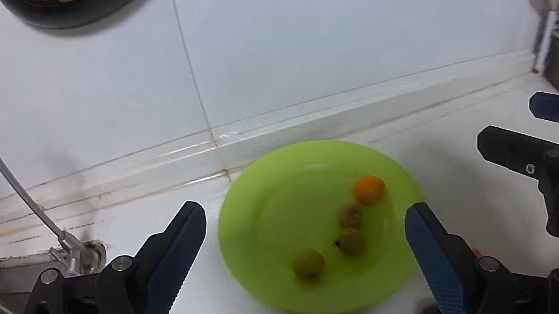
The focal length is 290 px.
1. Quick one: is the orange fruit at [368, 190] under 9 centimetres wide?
yes
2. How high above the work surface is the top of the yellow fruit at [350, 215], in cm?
3.0 centimetres
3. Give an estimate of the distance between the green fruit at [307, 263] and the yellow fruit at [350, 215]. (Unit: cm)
6.5 centimetres
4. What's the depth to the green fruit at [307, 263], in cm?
23.7 centimetres
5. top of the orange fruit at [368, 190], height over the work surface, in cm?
3.3 centimetres
